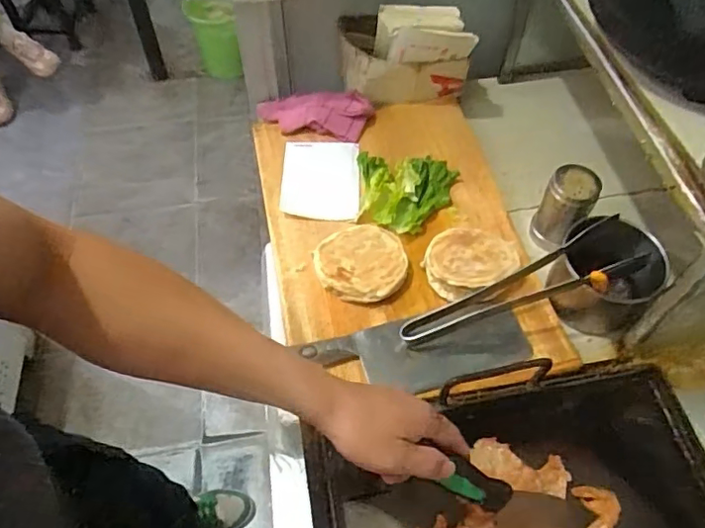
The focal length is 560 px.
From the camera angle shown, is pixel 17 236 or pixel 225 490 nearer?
pixel 17 236

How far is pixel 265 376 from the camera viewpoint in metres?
0.428

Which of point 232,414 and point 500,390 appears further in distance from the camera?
point 232,414

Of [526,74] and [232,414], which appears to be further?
[232,414]

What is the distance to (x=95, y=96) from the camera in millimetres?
2141

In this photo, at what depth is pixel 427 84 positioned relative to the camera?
87.5 centimetres

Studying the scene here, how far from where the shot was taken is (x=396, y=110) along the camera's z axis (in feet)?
2.940

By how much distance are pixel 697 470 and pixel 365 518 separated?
1.194ft

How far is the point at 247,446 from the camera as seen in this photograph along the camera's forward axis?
1397 mm

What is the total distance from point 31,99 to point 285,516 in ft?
5.865

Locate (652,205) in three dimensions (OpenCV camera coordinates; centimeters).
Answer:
(45.2, -8.9, 83.4)

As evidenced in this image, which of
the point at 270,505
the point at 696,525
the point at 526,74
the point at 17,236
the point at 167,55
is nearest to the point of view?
the point at 17,236

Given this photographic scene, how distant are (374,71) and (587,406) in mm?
559

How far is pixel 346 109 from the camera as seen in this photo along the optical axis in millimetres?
854

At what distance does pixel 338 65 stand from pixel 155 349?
0.596 metres

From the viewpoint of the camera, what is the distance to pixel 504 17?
2.820ft

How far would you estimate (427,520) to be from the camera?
1.863 feet

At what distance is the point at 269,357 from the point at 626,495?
0.421 m

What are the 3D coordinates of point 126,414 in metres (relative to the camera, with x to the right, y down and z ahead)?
(-0.578, 0.386, 1.437)

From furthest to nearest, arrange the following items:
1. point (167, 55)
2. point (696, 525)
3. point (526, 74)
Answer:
point (167, 55)
point (526, 74)
point (696, 525)

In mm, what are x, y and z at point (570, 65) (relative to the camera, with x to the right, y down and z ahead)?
(366, -333, 930)

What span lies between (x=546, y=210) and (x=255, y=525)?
1.017 meters

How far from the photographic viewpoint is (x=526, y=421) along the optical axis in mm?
616
